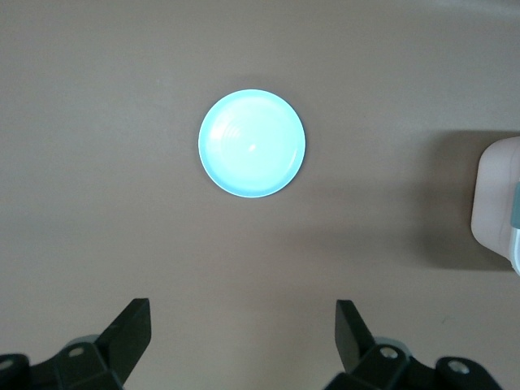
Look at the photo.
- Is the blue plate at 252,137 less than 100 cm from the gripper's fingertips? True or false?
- true
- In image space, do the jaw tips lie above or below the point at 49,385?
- above
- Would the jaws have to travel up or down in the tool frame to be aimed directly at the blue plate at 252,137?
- up
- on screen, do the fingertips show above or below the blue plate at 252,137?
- below
